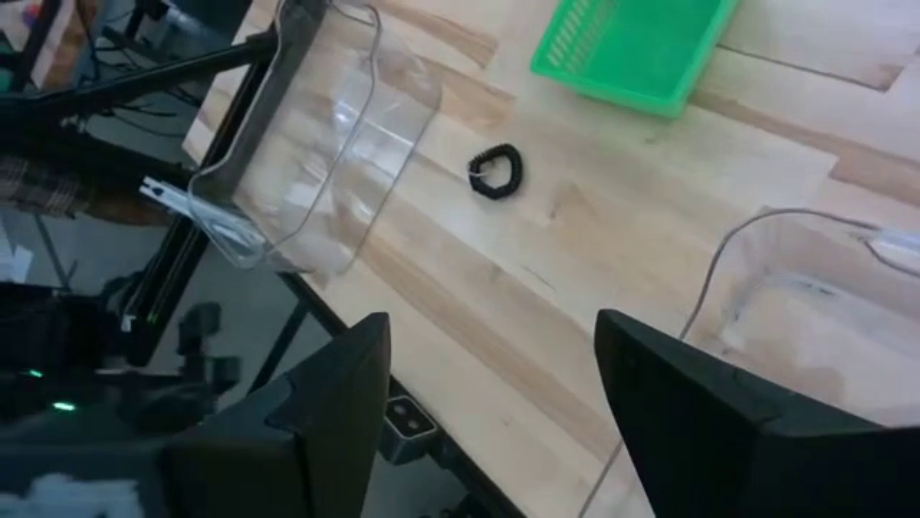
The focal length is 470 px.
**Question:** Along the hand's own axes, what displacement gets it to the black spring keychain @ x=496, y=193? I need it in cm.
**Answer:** right by 2.3; down by 3.5; forward by 29.7

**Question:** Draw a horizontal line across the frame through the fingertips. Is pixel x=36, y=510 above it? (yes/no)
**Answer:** no

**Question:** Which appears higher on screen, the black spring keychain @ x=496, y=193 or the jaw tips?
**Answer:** the black spring keychain @ x=496, y=193

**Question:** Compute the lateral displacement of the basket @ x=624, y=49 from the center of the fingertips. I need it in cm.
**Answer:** right by 11.8

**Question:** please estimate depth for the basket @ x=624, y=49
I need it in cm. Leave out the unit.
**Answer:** 36.0

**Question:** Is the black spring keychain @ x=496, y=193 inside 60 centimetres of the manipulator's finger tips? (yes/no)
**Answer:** yes

